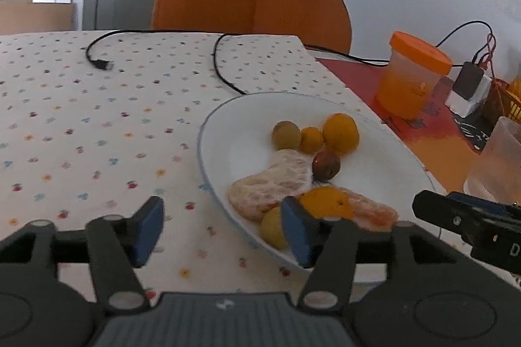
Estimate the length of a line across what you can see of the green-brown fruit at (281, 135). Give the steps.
Real size ≈ 2.7 cm
Endpoints: (270, 135), (301, 135)
Apparent size = 301 - 270 = 31 px
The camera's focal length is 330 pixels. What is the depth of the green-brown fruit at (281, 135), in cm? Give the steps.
Depth = focal length × real size / apparent size = 330 × 2.7 / 31 = 28.7 cm
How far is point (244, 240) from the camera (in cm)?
21.6
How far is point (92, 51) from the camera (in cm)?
39.2
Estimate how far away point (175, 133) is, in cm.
29.5
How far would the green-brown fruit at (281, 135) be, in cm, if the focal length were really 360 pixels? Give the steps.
Depth = focal length × real size / apparent size = 360 × 2.7 / 31 = 31.4 cm
